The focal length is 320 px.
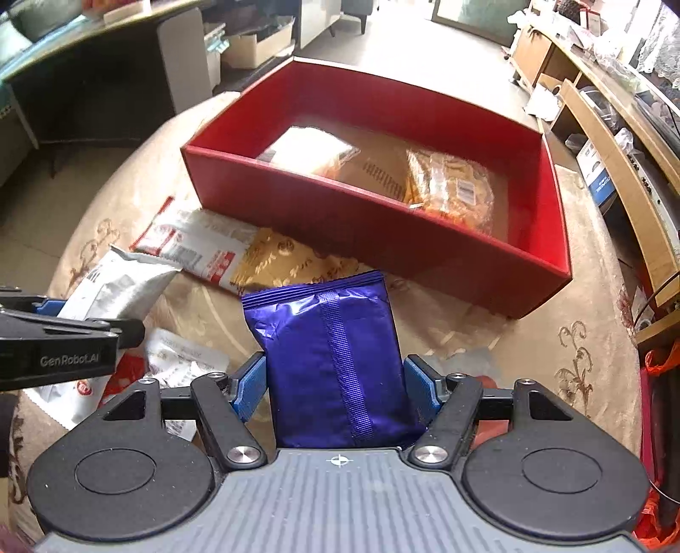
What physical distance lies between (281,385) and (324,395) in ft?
0.060

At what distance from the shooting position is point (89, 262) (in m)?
0.217

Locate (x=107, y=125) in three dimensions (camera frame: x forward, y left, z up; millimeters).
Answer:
(464, 484, 336)

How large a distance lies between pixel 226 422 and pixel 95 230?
27.8 centimetres

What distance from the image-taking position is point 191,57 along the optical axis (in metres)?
0.385

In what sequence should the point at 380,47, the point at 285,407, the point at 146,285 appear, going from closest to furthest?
the point at 285,407 < the point at 146,285 < the point at 380,47

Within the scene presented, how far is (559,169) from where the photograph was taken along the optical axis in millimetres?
317

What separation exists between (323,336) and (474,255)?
109mm

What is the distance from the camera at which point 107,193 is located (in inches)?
10.02

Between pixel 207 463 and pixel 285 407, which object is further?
pixel 285 407

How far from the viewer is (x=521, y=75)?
98.8cm

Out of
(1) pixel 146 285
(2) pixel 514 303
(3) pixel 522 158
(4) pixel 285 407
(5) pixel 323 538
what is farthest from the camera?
(3) pixel 522 158

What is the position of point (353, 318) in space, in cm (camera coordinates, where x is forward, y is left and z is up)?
(13.7, -0.6, -1.4)

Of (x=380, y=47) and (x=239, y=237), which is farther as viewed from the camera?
(x=380, y=47)

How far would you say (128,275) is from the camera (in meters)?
0.172

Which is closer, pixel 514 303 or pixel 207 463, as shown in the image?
pixel 207 463

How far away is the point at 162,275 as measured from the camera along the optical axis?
0.187m

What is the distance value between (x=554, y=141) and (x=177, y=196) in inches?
36.22

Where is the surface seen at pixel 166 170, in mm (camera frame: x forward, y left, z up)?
(269, 173, 117)

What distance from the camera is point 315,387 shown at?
0.404 ft

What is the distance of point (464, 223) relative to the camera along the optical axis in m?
0.219

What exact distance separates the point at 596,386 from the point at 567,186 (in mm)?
246

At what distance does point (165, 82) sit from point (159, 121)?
9.4 cm
